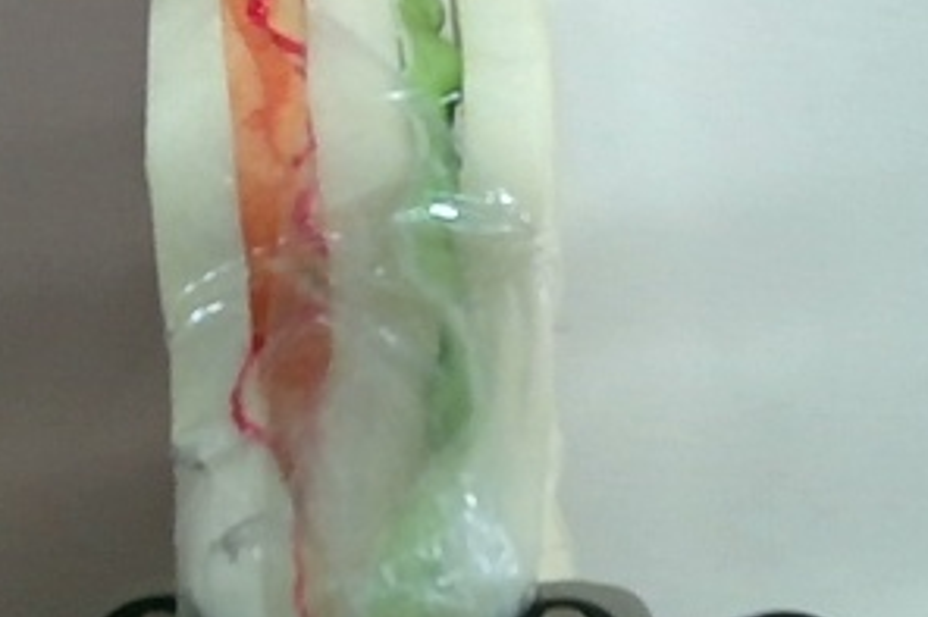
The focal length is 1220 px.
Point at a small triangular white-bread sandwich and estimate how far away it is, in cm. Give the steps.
Pixel: (349, 104)
Edge pixels: (169, 367), (548, 357)
Apparent size = √((548 - 169)² + (367 - 357)²) = 379 px
Actual size ≈ 3.7 cm
Distance from the camera = focal length × actual size / apparent size = 1220 × 3.7 / 379 = 11.9 cm
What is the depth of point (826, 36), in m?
0.27
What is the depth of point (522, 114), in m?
0.13
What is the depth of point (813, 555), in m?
0.28
